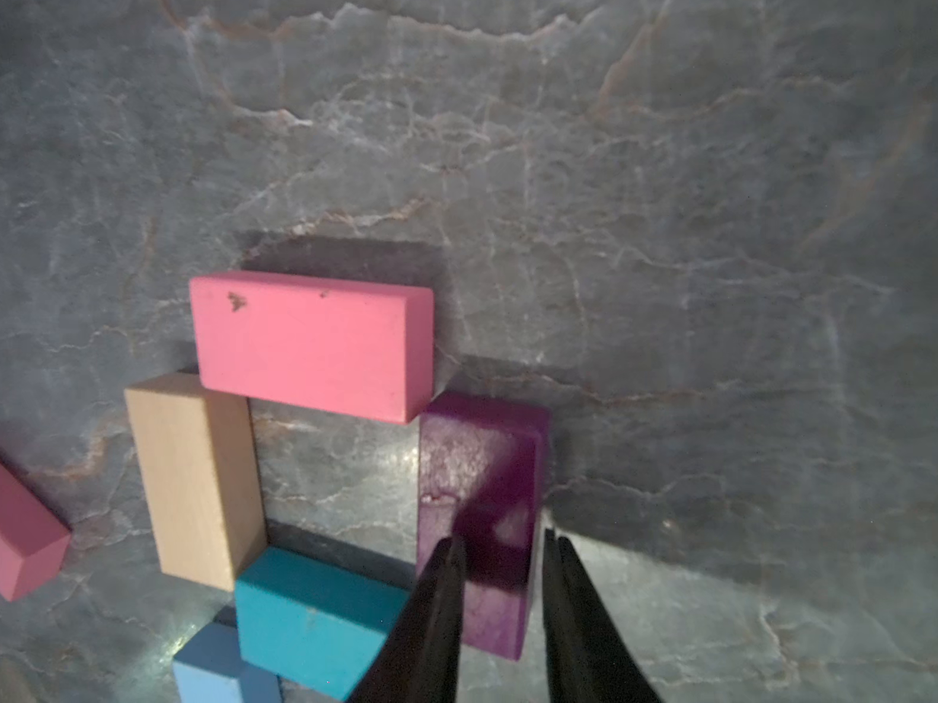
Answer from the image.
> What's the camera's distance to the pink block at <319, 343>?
Approximately 9.4cm
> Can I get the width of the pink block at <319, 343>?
Approximately 3.0cm
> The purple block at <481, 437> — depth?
Approximately 8.7cm
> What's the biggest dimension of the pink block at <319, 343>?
Approximately 6.2cm
